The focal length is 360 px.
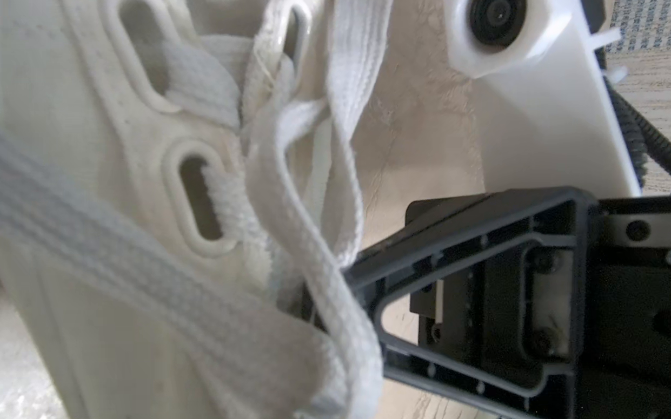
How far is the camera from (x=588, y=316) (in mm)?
105

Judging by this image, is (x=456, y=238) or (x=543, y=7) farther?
(x=543, y=7)

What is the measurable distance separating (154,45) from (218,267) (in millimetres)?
45

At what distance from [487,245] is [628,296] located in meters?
0.04

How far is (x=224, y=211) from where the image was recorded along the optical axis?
76 millimetres

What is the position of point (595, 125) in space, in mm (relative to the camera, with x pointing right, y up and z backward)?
(81, 24, -115)

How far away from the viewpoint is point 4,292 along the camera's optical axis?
0.340 ft

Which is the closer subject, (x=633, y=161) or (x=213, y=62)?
(x=213, y=62)

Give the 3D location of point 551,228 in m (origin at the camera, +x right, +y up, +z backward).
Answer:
(0.059, -0.005, -0.100)

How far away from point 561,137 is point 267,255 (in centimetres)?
10.4

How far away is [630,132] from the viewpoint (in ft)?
0.39

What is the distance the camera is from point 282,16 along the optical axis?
93 millimetres

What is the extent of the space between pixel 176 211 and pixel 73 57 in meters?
0.03

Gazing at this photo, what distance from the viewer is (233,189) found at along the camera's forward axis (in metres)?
0.08

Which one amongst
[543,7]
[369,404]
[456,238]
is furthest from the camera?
[543,7]

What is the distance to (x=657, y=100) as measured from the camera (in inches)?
19.81

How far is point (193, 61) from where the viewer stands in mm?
78

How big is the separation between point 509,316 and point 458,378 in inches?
0.96

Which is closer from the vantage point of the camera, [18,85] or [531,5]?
[18,85]

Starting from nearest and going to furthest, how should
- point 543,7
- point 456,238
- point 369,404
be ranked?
point 369,404
point 456,238
point 543,7

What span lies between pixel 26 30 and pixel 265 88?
1.75 inches

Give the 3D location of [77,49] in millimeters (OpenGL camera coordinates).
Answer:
(-50, 29, -73)

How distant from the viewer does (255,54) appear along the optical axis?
8.8cm
